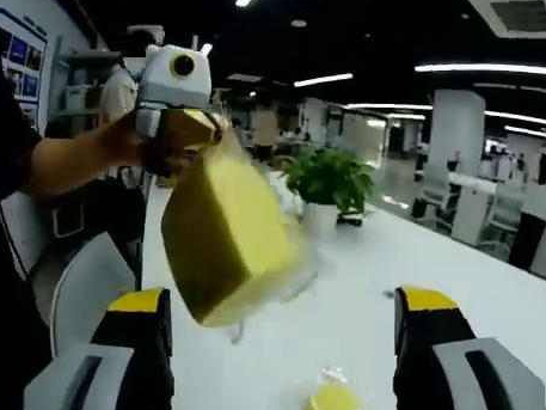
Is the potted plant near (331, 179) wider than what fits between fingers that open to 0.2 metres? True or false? true
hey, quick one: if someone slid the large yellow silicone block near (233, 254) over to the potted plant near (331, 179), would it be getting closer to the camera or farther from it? farther
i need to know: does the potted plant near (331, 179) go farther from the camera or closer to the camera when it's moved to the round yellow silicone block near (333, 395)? closer
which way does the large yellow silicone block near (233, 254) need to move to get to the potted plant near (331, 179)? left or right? right
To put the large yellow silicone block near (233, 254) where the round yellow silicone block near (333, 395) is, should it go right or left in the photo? right
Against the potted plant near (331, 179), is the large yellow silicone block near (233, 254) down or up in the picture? down
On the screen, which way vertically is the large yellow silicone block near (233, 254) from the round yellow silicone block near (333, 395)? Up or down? up
